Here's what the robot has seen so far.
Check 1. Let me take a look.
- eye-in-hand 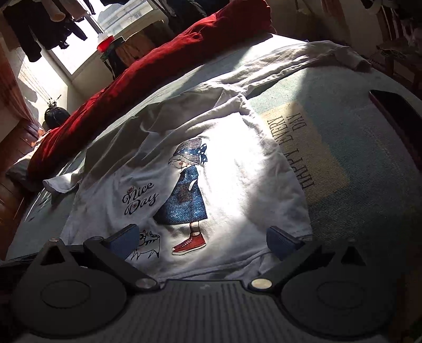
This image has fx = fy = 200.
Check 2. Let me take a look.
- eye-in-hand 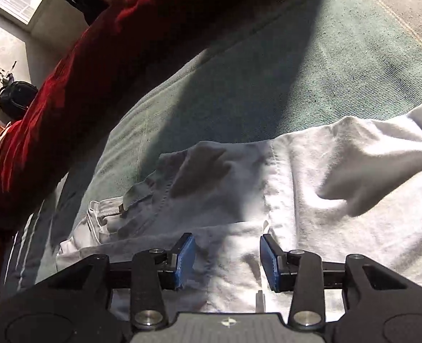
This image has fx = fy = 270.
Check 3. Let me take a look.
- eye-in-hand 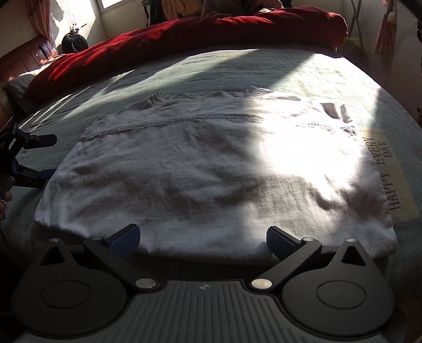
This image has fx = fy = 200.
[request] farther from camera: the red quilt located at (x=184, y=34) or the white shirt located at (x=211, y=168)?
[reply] red quilt
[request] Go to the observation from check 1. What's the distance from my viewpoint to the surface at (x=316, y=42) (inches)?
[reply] 12.0
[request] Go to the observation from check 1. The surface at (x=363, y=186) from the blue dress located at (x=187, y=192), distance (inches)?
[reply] 7.8
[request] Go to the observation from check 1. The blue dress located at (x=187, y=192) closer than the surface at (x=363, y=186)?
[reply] nope
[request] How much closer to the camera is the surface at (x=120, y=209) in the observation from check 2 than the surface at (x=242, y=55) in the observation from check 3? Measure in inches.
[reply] 6.0
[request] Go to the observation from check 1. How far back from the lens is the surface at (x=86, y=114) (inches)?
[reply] 32.7
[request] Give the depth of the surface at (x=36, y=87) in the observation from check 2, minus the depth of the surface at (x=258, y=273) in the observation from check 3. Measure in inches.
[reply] 63.7
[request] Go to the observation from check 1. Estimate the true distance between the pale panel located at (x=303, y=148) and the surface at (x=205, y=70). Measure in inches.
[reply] 19.6
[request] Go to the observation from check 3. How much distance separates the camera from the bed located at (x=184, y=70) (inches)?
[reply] 17.7
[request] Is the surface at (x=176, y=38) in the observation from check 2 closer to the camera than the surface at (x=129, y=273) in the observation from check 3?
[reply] nope
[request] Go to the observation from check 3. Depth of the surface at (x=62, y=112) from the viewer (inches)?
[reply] 20.5
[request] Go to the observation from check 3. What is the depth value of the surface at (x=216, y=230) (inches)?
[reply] 6.5
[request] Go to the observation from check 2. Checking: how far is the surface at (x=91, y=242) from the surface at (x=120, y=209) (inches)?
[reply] 3.4
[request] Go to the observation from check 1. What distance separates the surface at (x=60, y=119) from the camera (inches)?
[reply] 65.7
